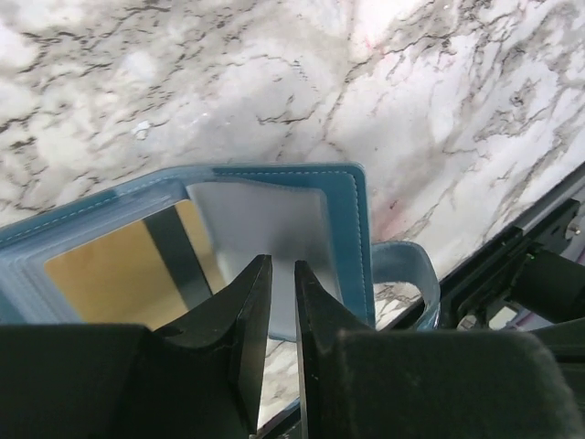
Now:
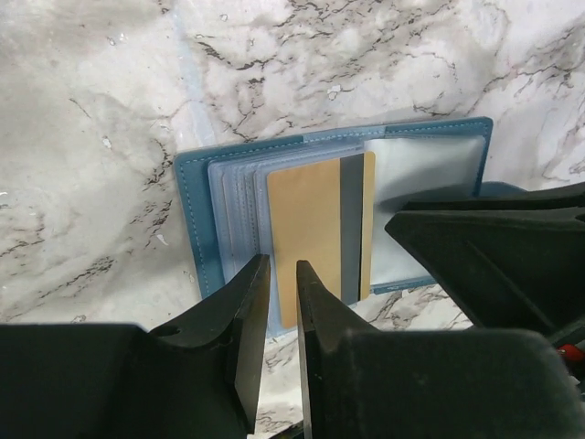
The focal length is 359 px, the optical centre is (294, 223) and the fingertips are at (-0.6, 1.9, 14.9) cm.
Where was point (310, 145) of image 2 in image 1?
[122, 201]
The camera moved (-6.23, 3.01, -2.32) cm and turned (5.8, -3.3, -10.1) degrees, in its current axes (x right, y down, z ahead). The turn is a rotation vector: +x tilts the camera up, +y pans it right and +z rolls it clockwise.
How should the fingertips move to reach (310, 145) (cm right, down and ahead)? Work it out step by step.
In image 1: (122, 201)
Lens distortion: small
Without the rotation = (122, 201) rotated by (-5.8, 3.3, 10.1) degrees = (151, 210)
Shift in x = 151 - 310 = -159 px
Pixels from centre = 151 - 294 = -143 px
Depth = (focal length * move right - pixels from centre * move ahead) / shift = (359 * (-6.23) - (-143) * (-2.32)) / (-159) = (-2236.57 - 331.76) / (-159) = -2568.33 / (-159) = 16.2 cm
Right of the camera = (x - centre x) * depth / focal length = (310 - 294) * 16.2 / 359 = 0.7 cm
Down from the camera = (y - centre y) * depth / focal length = (145 - 223) * 16.2 / 359 = -3.5 cm
From the fingertips = (right, down, depth) - fingertips = (0.7, -3.5, 16.2) - (-0.6, 1.9, 14.9) = (1.3, -5.4, 1.3) cm
Between the fingers? no
